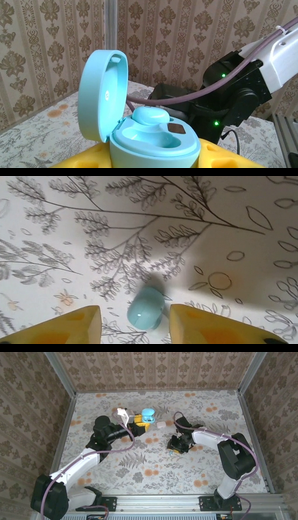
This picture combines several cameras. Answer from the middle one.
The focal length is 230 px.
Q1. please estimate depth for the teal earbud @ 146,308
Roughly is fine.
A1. 101 mm

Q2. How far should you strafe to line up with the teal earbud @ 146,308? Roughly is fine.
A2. right by 5 mm

